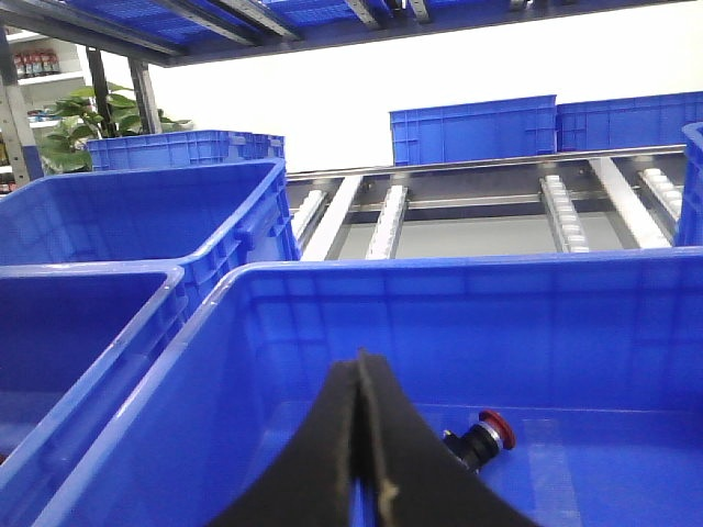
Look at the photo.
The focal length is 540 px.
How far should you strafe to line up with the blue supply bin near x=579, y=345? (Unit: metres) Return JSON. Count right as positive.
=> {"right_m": 0.194}
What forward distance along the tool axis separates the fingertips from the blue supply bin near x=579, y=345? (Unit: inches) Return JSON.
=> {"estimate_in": 12.4}
